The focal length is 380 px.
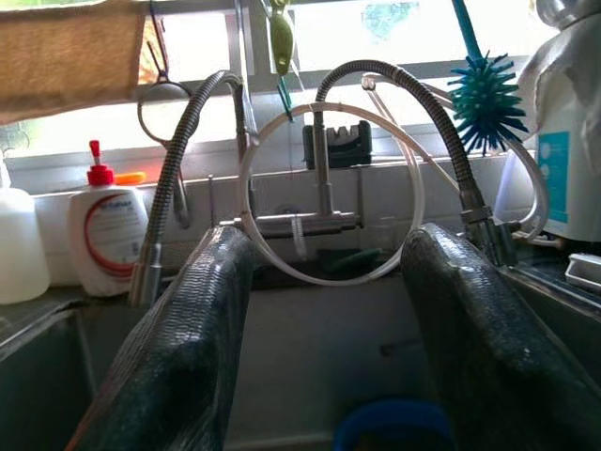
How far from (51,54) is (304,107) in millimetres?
324

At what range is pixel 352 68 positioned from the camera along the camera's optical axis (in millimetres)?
402

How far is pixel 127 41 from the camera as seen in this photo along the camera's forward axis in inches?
18.48

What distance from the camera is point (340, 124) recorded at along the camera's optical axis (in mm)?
505

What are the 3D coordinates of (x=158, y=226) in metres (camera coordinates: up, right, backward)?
(-0.002, -0.120, -0.312)

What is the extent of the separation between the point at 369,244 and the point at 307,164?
134 mm

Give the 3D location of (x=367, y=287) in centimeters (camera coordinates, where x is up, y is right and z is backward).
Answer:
(-7.7, 7.9, -46.7)

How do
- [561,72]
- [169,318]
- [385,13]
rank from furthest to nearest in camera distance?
[385,13] → [561,72] → [169,318]

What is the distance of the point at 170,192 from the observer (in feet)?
1.05

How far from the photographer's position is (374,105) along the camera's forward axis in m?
0.47

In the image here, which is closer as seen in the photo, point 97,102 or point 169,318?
point 169,318

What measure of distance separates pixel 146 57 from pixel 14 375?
39.0 cm

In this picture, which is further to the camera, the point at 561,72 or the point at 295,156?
the point at 295,156

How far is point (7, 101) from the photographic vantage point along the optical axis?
46.5cm

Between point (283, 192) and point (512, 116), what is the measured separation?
0.915 ft

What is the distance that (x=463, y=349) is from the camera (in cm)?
6.6

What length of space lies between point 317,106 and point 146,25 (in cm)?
25.0

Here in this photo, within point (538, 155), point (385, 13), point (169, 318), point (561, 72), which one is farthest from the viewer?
point (385, 13)

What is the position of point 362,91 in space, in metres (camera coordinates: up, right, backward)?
(0.166, 0.073, -0.474)

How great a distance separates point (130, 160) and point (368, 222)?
0.35 metres

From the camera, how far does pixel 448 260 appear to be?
0.08 m

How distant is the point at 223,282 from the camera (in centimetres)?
7.2

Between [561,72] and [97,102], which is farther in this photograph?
[97,102]
